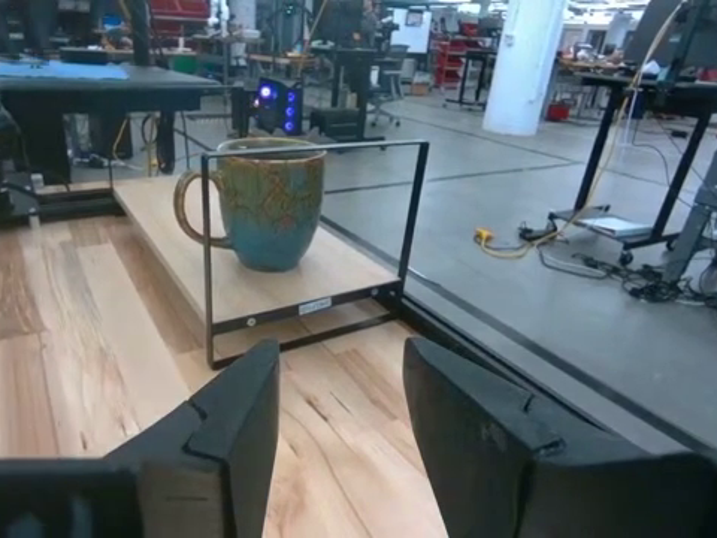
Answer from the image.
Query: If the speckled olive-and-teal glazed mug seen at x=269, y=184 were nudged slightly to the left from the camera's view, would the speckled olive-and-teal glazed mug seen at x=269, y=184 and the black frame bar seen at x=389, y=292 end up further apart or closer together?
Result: further apart
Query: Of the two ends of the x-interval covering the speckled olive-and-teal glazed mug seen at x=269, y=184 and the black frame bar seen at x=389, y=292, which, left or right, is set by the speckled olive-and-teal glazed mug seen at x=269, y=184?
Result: left
